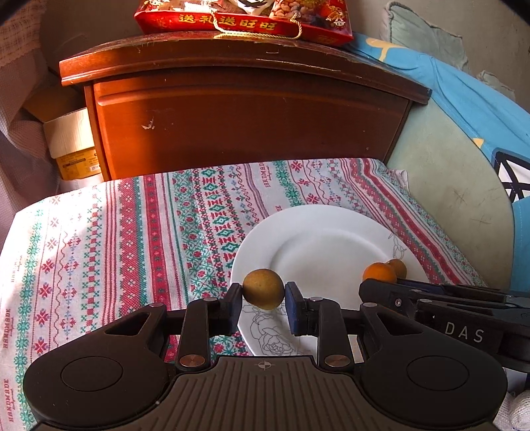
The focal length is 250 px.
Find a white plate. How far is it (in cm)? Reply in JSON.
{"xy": [319, 247], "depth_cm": 24.6}
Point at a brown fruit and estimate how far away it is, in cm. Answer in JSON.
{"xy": [264, 289], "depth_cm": 14.7}
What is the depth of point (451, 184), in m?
0.290
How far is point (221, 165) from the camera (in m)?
0.310
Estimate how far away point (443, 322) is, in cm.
9.0
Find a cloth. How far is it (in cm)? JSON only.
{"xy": [85, 256], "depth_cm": 19.5}
